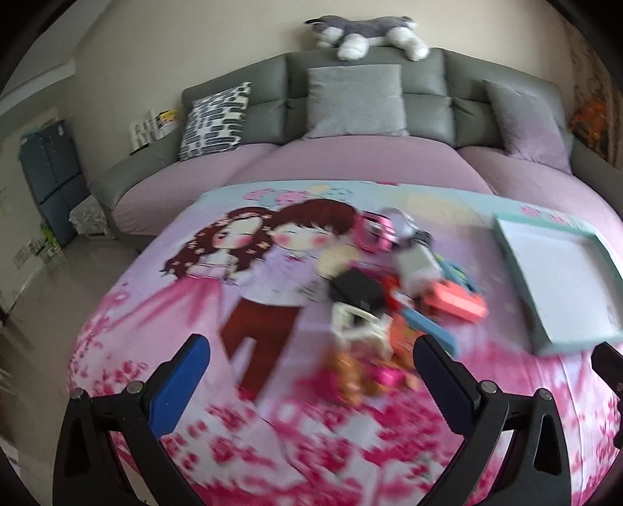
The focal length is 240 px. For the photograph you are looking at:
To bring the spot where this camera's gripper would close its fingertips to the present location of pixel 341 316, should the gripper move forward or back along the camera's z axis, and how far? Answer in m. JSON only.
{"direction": "forward", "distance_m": 0.059}

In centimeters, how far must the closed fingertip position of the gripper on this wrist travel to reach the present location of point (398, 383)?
10.0

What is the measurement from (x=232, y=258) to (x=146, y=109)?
6.381ft

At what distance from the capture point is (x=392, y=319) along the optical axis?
199 mm

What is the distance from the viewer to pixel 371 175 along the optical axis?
1.698 feet

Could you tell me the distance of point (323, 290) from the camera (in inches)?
10.69

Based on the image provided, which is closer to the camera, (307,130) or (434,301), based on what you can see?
(434,301)

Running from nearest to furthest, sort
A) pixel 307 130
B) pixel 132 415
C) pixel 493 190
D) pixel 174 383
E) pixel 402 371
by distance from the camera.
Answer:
pixel 132 415 < pixel 174 383 < pixel 402 371 < pixel 493 190 < pixel 307 130

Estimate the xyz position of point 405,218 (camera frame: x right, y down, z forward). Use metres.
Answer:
(0.123, -0.064, 0.288)

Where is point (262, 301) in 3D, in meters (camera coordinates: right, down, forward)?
(-0.055, 0.038, 0.270)

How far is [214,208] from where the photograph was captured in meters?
0.467

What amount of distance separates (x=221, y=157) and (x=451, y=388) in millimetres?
1077

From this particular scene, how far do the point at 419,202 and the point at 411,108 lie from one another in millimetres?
726

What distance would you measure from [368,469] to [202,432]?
14.0 centimetres

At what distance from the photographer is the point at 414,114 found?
782 mm

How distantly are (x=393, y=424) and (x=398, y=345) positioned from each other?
0.227 ft

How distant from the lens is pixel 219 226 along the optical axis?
40.3 centimetres

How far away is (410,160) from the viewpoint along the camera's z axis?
0.565 metres

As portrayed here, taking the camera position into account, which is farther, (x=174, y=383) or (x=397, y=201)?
(x=397, y=201)

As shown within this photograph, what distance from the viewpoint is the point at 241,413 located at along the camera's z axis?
174 millimetres

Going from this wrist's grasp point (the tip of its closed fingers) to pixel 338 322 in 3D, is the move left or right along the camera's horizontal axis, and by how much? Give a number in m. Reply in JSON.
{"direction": "right", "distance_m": 0.023}

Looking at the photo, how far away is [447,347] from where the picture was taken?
166 millimetres

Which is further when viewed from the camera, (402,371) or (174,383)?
(402,371)

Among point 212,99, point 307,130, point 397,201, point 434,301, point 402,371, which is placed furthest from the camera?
point 212,99

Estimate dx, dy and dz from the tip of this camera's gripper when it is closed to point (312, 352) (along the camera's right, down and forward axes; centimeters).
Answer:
(0.2, 4.4, 8.6)

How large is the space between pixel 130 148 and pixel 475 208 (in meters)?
2.318

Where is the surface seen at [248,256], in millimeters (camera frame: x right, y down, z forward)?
(-88, -16, 332)
